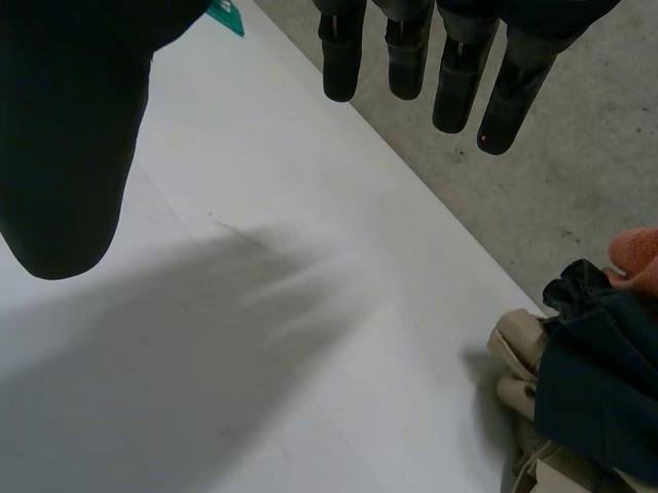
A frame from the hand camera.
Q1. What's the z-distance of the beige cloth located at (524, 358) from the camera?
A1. Around 10.8 inches.

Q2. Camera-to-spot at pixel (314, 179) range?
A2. It's roughly 14.8 inches from the lens.

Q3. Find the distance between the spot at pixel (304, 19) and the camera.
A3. Around 29.6 inches.

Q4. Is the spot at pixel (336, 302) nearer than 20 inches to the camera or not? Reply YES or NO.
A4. YES

